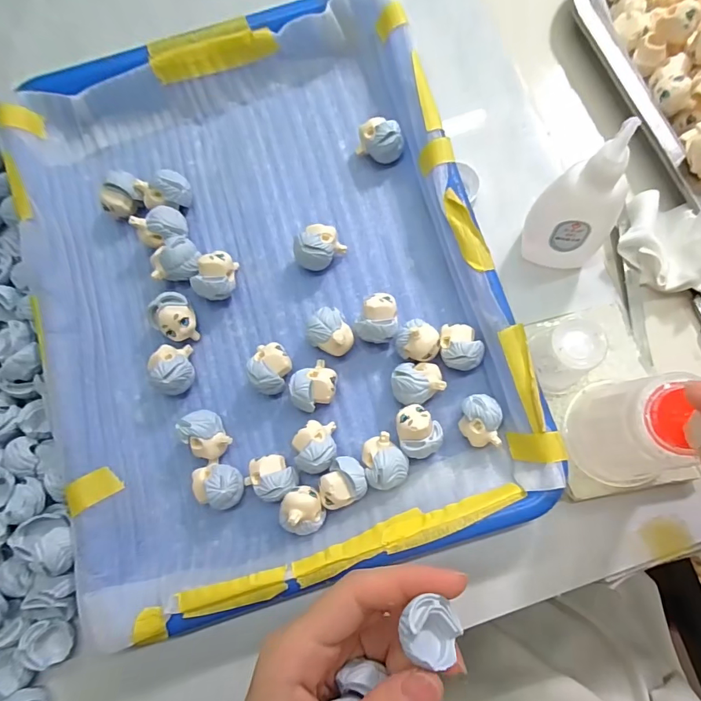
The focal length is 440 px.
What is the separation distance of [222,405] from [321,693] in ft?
0.511

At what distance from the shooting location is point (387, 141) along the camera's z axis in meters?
0.274

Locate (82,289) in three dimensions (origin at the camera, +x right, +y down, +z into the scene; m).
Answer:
(-0.155, -0.033, 0.278)

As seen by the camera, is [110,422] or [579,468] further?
[110,422]

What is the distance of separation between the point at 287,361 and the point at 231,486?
0.241ft

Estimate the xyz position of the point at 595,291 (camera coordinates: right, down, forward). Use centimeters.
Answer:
(15.0, -3.5, 25.9)

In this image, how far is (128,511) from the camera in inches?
9.46

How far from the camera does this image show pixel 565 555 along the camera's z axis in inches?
8.74

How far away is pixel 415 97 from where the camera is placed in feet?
0.891

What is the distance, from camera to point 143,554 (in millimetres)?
235

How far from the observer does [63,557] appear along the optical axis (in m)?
0.226

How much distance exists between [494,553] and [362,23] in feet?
1.096

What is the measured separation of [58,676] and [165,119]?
33.8cm

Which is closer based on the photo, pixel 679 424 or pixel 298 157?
pixel 679 424

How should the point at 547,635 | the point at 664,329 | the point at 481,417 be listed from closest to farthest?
the point at 481,417 < the point at 664,329 < the point at 547,635

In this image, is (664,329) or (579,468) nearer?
(579,468)

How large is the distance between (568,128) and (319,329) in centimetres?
20.9

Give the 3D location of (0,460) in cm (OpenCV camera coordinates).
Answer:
(-19.1, 6.3, 25.6)

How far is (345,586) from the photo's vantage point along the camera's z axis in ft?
0.518

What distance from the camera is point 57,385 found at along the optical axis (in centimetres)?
24.9

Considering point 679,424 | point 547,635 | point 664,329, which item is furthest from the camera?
point 547,635

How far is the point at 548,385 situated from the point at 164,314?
21.9cm

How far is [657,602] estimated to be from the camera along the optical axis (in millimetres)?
328
